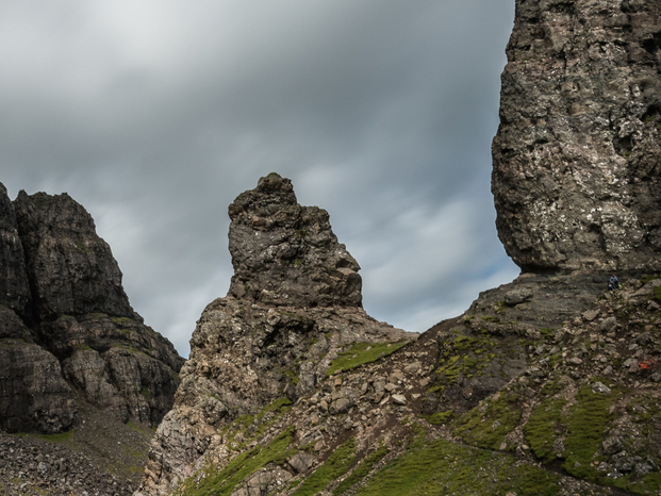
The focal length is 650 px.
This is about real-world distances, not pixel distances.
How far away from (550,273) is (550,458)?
2753 cm

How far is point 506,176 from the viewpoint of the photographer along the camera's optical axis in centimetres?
7650

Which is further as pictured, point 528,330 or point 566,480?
point 528,330

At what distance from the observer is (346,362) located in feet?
250

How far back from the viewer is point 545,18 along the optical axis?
76213mm

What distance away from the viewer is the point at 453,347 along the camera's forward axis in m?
68.7

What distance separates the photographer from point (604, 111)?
71697 mm

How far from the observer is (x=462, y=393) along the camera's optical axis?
62.4 m

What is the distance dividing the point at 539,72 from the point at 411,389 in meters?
39.2

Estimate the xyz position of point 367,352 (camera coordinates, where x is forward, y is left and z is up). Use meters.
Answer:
(77.46, -4.32, -12.15)

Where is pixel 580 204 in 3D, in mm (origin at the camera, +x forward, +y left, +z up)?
(70952, -27019, 4768)

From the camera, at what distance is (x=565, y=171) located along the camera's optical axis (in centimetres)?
7234

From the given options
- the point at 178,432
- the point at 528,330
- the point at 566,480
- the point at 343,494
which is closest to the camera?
the point at 566,480

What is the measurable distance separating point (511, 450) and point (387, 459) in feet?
36.9

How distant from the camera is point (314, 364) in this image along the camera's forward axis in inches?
3098

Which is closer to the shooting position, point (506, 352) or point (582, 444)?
point (582, 444)

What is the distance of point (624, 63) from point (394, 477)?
51.1m

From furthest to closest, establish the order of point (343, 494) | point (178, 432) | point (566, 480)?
point (178, 432), point (343, 494), point (566, 480)

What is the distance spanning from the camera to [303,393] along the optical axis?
7609 centimetres

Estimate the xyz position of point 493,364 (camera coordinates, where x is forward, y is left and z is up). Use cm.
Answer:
(6385, -1562, -1109)

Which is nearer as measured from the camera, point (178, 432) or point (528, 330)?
point (528, 330)

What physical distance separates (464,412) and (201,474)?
31.1m

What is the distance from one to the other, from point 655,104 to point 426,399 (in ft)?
133
